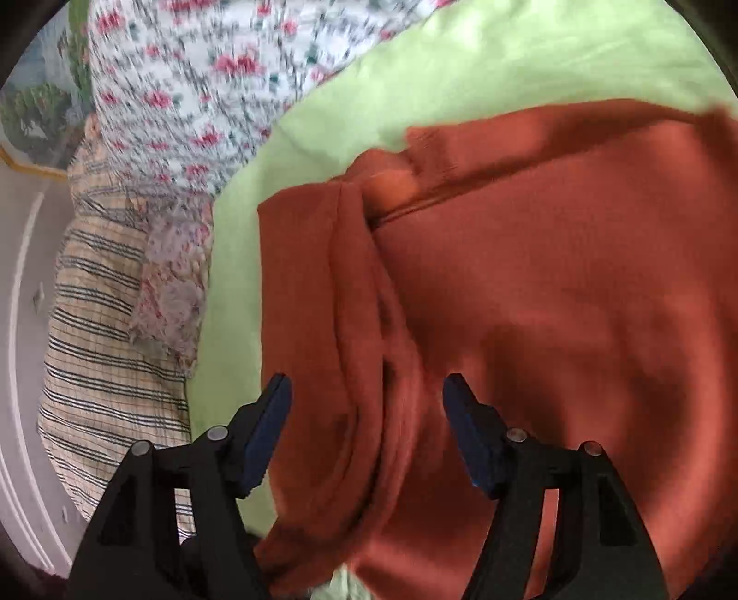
how much farther is the floral cover at column 208, row 93 compared to the sweater at column 554, row 300
Tell me briefly. Roughly 12.1 centimeters.
Say the depth of the surface at column 243, row 383. Tell me briefly. Looks like 35.2 centimeters.
depth check: the surface at column 163, row 264 vs the surface at column 395, row 422, which is farther
Tell me briefly. Farther: the surface at column 163, row 264
